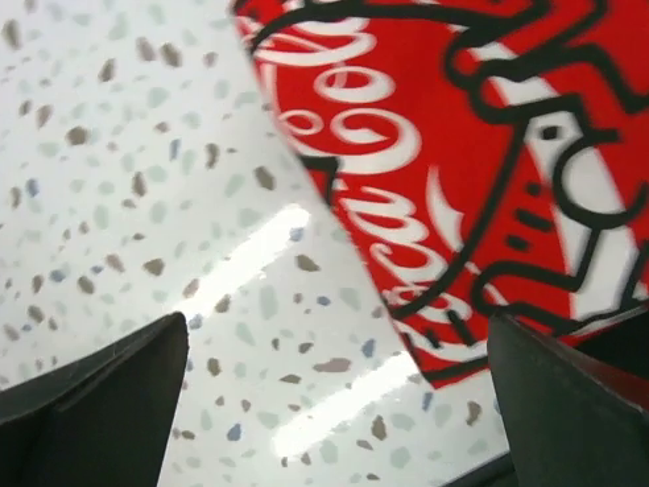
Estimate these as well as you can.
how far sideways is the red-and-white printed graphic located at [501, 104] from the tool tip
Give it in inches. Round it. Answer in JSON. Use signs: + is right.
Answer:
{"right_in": 3}
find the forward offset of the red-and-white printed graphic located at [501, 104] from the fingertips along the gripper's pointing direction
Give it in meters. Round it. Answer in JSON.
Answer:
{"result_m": 0.11}
